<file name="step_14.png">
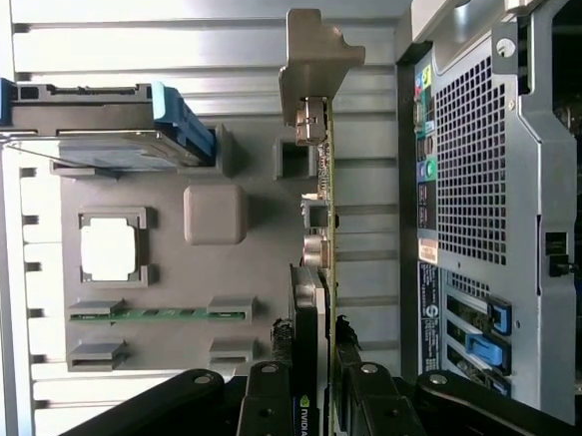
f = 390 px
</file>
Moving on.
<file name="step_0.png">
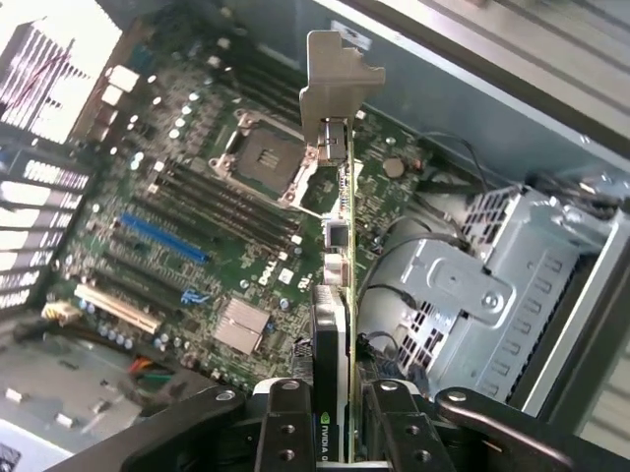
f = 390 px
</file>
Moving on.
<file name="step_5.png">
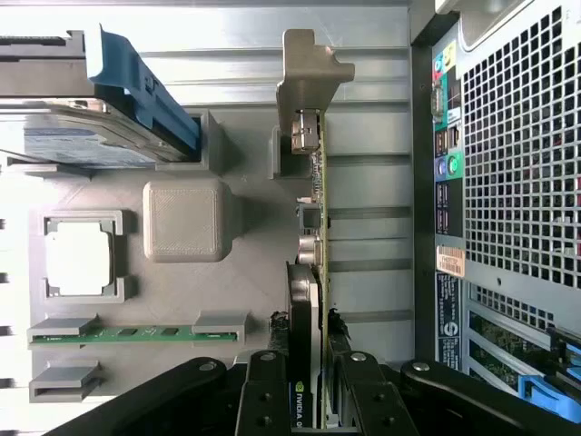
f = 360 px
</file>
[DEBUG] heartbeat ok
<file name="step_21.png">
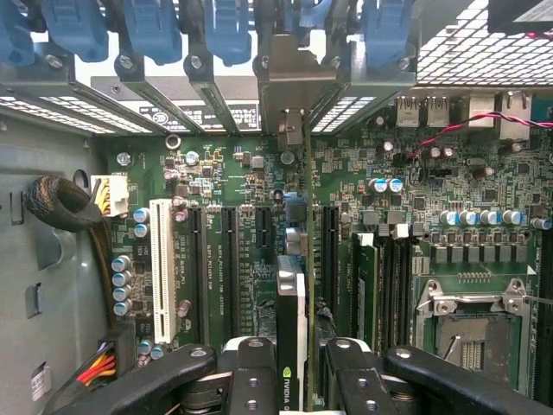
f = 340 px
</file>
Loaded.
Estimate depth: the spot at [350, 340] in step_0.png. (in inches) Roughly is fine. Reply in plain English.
Somewhere near 5 inches.
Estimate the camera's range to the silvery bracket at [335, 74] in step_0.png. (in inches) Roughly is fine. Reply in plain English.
I'd estimate 5 inches.
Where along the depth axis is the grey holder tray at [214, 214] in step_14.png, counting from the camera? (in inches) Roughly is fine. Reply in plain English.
Approximately 7 inches.
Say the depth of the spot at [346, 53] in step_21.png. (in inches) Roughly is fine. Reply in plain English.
About 4 inches.
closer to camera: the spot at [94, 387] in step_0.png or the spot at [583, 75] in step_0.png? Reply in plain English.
Looks like the spot at [94, 387] in step_0.png.
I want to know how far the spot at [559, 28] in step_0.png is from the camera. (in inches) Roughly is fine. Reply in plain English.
Its depth is about 16 inches.
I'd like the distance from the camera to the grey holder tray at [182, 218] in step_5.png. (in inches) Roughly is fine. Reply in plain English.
5 inches from the camera.
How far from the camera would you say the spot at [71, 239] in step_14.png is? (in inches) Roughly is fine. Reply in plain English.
Somewhere near 13 inches.
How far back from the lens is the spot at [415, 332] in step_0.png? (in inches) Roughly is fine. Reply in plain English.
Approximately 15 inches.
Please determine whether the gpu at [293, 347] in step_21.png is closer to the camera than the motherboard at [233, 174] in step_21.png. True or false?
True
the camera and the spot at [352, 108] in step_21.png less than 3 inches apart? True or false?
False
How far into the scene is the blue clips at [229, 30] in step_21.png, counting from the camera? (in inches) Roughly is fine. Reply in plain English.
Its depth is about 3 inches.
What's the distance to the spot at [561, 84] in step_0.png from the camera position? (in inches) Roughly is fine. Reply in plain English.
That's 16 inches.
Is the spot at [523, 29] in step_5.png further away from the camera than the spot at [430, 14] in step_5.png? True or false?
False
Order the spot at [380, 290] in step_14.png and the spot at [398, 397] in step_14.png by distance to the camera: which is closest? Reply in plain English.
The spot at [398, 397] in step_14.png is closer to the camera.
